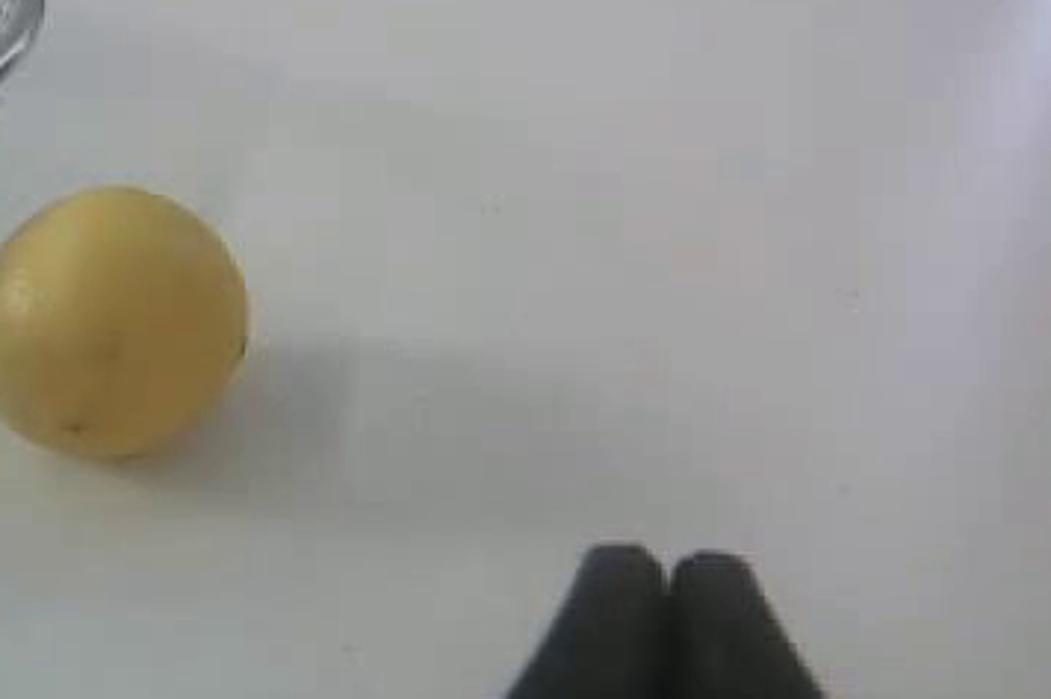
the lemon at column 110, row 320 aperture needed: 6 centimetres
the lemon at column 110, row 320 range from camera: 31 centimetres
